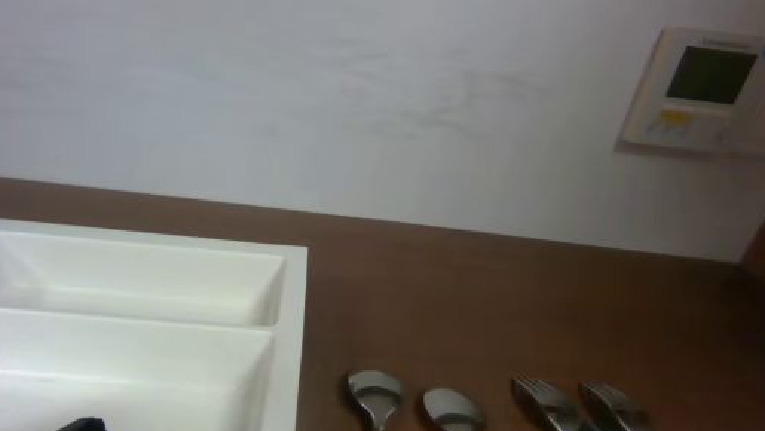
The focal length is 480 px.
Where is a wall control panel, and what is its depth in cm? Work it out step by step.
Pixel: (707, 86)
Opposite edges: (641, 83), (763, 97)
Span in pixels = √((763 − 641)² + (97 − 83)²) = 123 px
Actual span ≈ 14.9 cm
Distance from the camera = focal length × actual span ÷ span in pixels = 480 × 14.9 ÷ 123 = 58.1 cm
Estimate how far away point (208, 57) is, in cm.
54.6
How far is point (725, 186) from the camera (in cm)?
61.1
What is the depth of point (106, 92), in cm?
56.5
